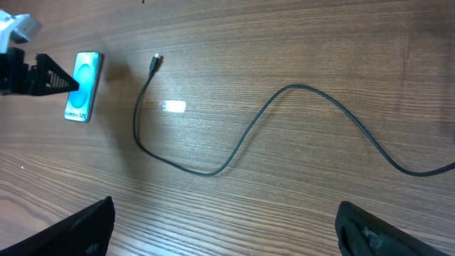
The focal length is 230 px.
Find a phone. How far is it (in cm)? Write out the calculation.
Pixel: (81, 97)
Endpoints: (76, 120), (90, 52)
Span in pixels = √((90 − 76)² + (120 − 52)²) = 69 px
Actual span ≈ 14.2 cm
Depth = focal length × actual span ÷ span in pixels = 230 × 14.2 ÷ 69 = 47.3 cm
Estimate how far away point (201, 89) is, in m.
0.37
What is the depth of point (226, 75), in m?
0.35
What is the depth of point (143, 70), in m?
0.42
